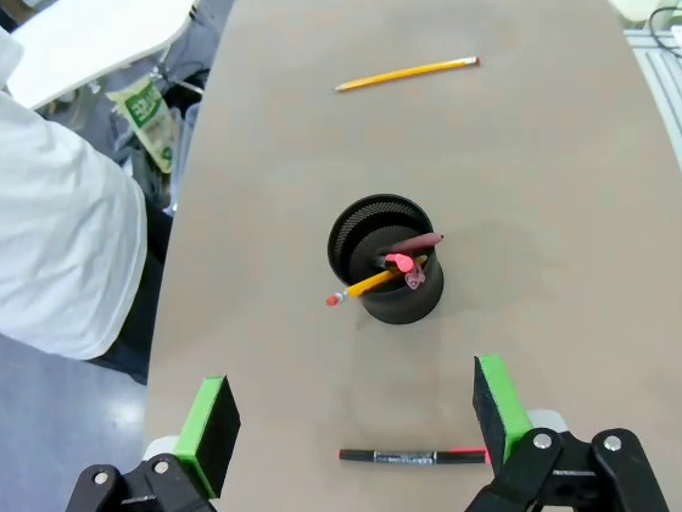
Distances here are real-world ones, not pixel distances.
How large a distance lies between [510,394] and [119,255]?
0.63 meters

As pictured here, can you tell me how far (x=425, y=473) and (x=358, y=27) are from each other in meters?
0.56

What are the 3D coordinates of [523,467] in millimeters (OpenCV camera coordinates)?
(40, 47, 85)

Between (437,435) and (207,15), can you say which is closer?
(437,435)

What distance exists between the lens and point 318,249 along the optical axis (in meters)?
0.46

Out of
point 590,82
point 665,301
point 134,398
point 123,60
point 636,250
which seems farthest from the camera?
point 134,398

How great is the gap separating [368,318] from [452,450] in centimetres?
14.6

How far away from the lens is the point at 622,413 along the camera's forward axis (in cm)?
31.6

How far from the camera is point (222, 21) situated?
2.28 m

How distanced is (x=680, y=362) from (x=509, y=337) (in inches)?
6.76

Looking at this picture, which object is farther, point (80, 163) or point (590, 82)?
point (80, 163)

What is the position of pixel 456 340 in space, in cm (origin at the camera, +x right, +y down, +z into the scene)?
(10.4, 7.6, 38.5)

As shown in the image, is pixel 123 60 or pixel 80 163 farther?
pixel 123 60

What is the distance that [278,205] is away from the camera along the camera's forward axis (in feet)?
1.62

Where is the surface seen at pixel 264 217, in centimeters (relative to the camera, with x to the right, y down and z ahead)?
(-8.6, -4.3, 49.3)

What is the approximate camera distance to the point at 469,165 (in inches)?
17.52

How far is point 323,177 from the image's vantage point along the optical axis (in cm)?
49.1

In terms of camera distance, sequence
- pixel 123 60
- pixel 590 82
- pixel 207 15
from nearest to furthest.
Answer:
pixel 590 82, pixel 123 60, pixel 207 15

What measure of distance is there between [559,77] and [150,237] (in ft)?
2.27

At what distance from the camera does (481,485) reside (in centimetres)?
33.3

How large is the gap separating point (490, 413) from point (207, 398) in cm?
8.5

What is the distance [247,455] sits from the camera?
1.312ft

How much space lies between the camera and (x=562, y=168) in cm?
41.3
